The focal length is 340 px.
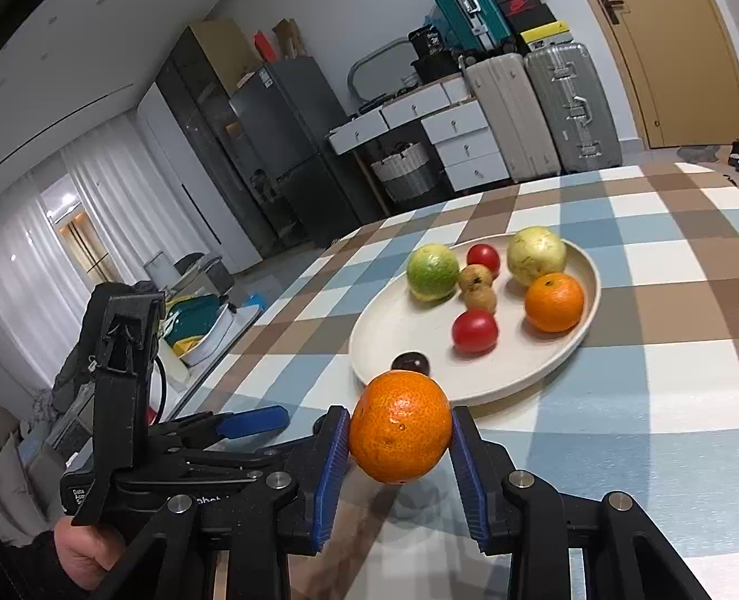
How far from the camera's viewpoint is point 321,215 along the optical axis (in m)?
2.420

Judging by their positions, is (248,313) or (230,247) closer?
(248,313)

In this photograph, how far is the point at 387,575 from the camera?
12.4 cm

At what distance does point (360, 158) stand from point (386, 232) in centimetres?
175.3

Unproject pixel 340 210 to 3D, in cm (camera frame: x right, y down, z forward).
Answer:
(-20.9, -63.0, 231.5)

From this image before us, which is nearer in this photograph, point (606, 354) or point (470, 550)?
point (470, 550)

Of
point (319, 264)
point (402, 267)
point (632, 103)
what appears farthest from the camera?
point (632, 103)

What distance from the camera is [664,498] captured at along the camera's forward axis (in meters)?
0.083

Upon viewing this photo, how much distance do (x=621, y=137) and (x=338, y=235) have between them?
2096 mm

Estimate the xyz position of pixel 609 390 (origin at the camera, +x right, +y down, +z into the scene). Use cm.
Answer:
(13.1, 4.7, 14.6)

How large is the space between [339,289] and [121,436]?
0.358 meters

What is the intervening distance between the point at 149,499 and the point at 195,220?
3812 mm

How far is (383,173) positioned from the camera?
1.994 metres

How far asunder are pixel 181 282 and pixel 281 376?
1.286 meters

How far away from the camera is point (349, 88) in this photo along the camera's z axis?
2132 millimetres

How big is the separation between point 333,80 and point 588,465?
2721mm

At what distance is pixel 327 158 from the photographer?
2.117m

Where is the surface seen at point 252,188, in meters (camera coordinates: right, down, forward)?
(-1.030, -0.983, 2.727)

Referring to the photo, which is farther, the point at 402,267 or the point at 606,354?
the point at 402,267

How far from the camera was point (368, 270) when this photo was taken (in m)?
0.462

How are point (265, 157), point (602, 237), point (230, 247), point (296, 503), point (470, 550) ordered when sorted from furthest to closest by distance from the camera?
point (230, 247) → point (265, 157) → point (602, 237) → point (470, 550) → point (296, 503)

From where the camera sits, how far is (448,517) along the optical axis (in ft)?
0.454

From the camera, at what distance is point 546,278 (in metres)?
0.195
